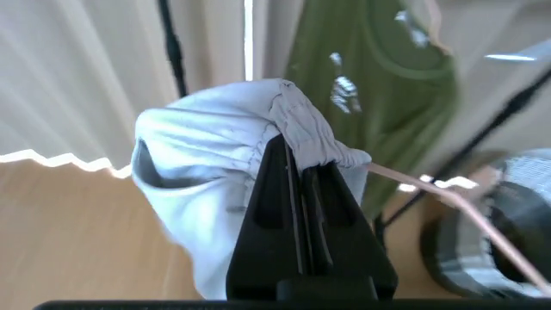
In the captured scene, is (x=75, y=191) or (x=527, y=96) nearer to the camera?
(x=527, y=96)

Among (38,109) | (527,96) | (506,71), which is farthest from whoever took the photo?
(38,109)

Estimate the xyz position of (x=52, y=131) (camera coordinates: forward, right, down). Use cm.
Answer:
(109.6, -86.7, -9.1)

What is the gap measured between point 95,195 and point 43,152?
0.293 m

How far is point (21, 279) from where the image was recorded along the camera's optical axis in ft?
3.540

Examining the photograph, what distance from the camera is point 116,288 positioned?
1.076m

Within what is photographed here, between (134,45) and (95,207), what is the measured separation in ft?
2.762

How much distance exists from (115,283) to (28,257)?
15.10 inches

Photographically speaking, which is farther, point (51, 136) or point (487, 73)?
point (51, 136)

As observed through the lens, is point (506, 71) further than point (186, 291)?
No

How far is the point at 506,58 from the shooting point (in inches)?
25.13

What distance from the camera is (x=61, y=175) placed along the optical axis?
4.276 feet

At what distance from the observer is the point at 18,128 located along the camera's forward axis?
1.084 metres

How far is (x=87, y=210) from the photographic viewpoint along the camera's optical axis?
1235 millimetres

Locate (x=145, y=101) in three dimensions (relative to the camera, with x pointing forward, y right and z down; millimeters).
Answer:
(931, -426, -178)

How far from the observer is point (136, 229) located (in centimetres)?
120.4

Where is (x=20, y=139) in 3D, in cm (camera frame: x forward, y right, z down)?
(115.8, -105.3, -6.1)

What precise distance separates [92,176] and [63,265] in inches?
15.49

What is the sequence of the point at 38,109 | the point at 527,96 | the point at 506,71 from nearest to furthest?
the point at 527,96 → the point at 506,71 → the point at 38,109

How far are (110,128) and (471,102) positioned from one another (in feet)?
3.932

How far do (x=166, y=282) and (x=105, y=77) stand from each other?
0.785m

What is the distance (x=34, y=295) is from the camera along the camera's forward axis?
105.0 centimetres

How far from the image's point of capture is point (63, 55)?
2.537 ft
